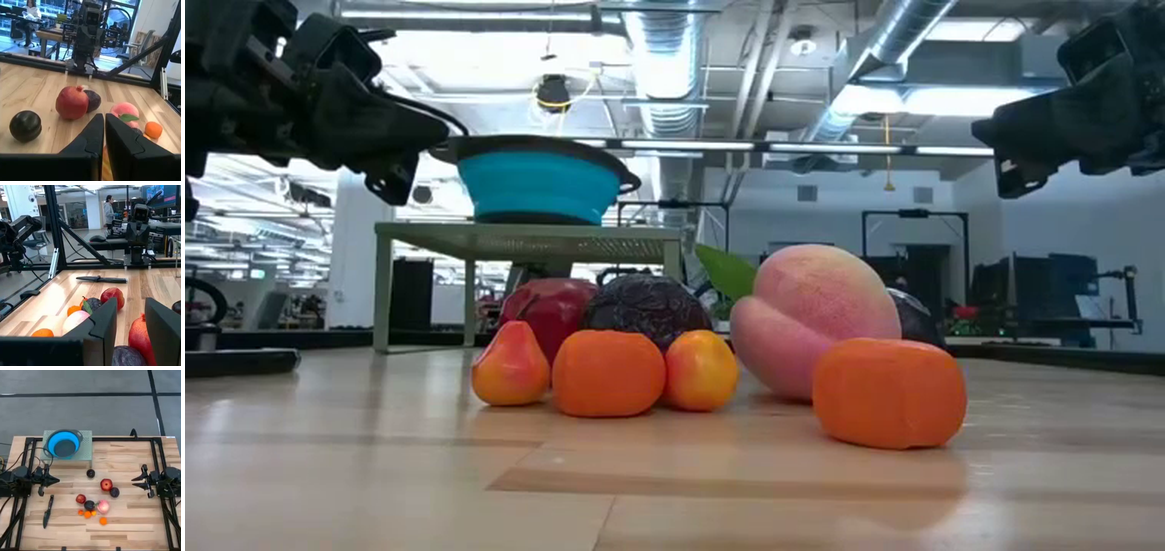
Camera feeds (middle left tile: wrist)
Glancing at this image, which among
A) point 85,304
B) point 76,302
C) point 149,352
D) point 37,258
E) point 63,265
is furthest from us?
point 37,258

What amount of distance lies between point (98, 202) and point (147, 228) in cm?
466.9

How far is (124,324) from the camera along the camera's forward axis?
1.222 feet

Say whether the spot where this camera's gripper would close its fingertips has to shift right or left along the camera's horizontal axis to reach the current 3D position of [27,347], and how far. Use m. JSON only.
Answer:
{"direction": "left", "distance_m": 0.041}

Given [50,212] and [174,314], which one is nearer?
[174,314]

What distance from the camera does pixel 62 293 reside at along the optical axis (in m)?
0.572

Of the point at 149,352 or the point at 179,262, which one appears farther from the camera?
the point at 179,262

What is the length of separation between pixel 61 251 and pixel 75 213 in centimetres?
448.2

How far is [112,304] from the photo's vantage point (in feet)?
0.299

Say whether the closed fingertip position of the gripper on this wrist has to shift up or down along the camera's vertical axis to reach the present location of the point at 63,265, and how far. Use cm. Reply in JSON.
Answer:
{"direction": "up", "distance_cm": 6.6}

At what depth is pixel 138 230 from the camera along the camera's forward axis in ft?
1.690

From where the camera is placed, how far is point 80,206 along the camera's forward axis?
4847 mm

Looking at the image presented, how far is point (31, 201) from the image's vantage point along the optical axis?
3.708 m

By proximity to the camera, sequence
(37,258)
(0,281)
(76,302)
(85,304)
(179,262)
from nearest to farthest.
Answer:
(85,304), (76,302), (179,262), (0,281), (37,258)

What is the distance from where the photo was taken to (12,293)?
2.392 metres

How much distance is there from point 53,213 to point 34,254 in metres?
3.326

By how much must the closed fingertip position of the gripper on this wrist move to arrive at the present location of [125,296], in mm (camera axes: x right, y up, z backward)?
(79, -47, -391)

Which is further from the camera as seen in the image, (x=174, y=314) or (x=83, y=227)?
(x=83, y=227)

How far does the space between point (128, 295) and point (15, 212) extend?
3.840 meters

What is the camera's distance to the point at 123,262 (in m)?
0.763

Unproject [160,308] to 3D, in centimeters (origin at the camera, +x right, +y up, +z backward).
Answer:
(3.7, -1.8, -8.2)

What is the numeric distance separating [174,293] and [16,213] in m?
3.918

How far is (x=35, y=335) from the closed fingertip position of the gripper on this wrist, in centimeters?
28.4

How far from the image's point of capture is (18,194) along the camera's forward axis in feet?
11.924

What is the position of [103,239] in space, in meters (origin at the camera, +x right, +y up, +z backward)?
(0.093, 0.242, -1.106)

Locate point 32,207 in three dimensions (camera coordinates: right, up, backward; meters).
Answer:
(-1.206, 1.445, -3.738)

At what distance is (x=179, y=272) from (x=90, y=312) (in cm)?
47.6
